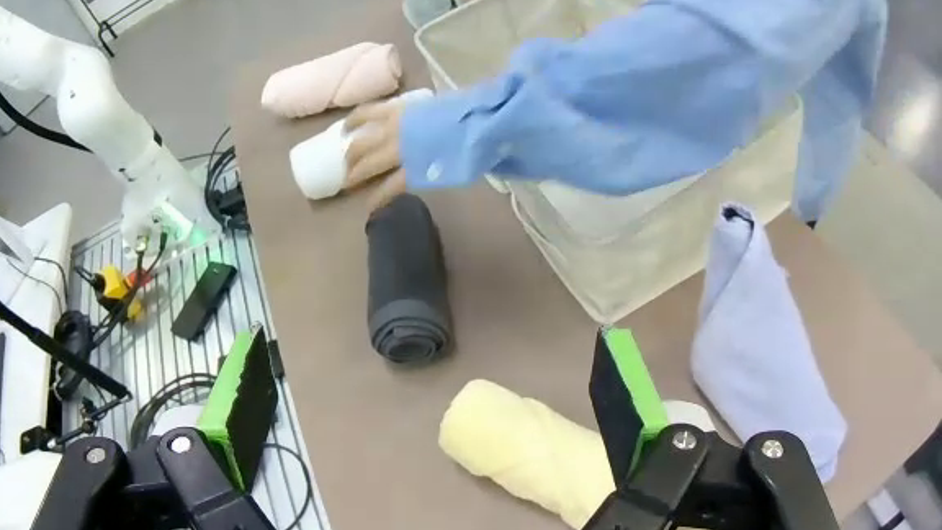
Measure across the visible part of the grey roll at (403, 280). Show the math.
Physical span ≈ 8.9 cm
Opposite edges: (368, 284), (447, 275)
Span in pixels = √((447 - 368)² + (284 - 275)²) = 80 px
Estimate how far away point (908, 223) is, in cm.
132.8
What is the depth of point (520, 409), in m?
0.479
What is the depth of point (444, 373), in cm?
60.3
